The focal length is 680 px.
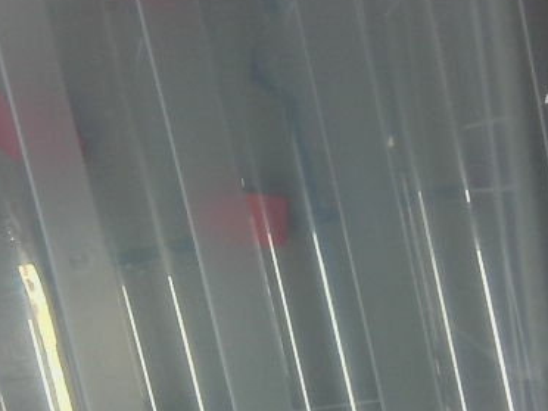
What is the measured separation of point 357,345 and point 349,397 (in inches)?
1.43

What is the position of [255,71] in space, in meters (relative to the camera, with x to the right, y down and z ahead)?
(-0.012, -0.086, 0.447)

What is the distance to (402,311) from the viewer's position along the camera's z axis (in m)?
0.450

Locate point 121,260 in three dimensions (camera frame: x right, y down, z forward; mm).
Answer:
(-102, 37, 459)

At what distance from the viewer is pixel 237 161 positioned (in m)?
0.451

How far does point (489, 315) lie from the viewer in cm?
44.7

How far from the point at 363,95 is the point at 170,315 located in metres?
0.195

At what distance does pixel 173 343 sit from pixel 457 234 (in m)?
0.204

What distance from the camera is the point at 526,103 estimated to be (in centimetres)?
43.8

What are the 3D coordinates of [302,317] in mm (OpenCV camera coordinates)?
(19, 75, 454)

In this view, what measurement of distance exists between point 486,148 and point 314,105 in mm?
116

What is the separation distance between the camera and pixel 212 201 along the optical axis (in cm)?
45.3

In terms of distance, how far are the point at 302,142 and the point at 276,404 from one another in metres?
0.178

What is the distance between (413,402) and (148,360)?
7.19 inches

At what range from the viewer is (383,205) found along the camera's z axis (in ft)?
1.466

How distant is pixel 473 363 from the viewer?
1.473 ft

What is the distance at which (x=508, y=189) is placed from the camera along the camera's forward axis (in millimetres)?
442

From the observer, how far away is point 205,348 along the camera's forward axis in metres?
0.459
